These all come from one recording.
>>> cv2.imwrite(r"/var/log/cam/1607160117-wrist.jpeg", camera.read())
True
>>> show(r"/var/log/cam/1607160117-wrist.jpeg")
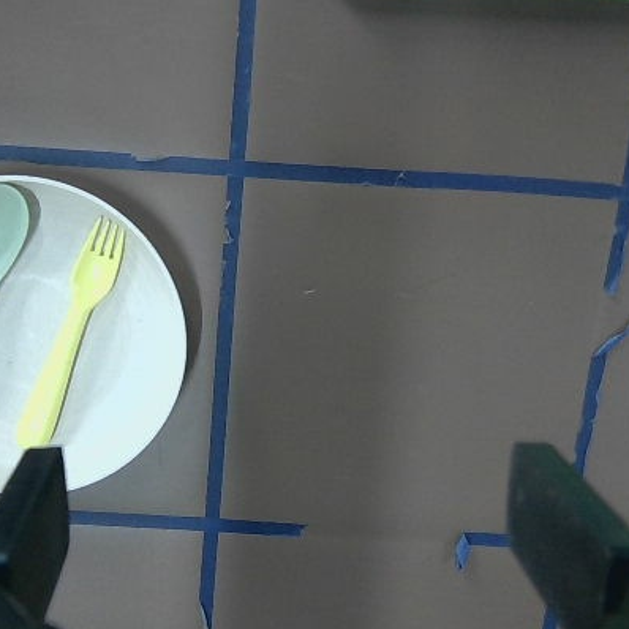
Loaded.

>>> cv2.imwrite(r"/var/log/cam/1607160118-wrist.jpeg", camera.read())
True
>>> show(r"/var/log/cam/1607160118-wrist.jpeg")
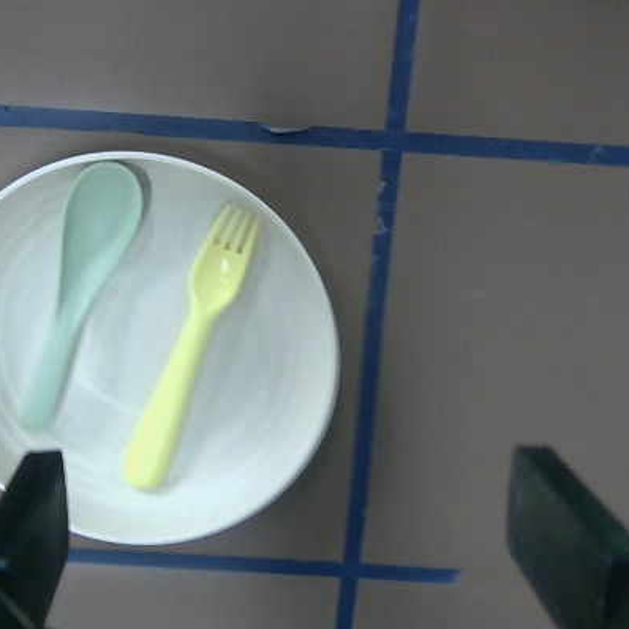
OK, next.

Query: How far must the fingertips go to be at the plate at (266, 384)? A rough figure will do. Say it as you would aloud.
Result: Twenty-four centimetres.
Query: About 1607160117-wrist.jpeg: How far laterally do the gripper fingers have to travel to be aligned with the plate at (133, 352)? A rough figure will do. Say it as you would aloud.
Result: Eight centimetres to the left.
